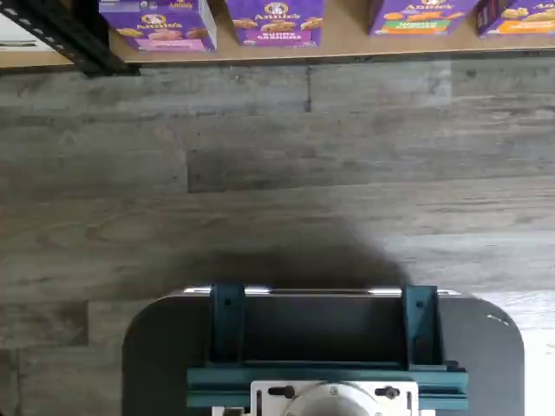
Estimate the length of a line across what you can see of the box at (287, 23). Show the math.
True size ≈ 13.7 cm
Edges: (233, 23), (323, 23)
Apparent size = 323 − 233 = 90 px
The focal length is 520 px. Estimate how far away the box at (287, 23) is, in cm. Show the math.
Distance from the camera = focal length × true size ÷ apparent size = 520 × 13.7 ÷ 90 = 79.2 cm
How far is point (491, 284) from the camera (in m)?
0.980
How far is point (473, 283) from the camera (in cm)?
98.2
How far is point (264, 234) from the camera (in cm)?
98.9
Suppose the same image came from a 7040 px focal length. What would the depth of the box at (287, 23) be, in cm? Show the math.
Distance from the camera = focal length × true size ÷ apparent size = 7040 × 13.7 ÷ 90 = 1071.6 cm
